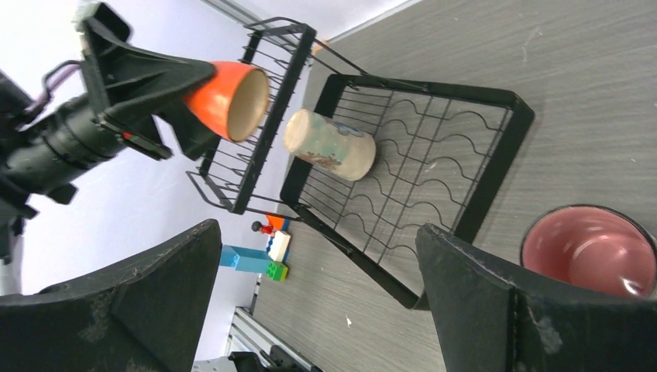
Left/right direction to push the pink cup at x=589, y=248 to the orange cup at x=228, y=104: left.
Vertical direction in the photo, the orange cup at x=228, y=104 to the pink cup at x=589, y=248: down.
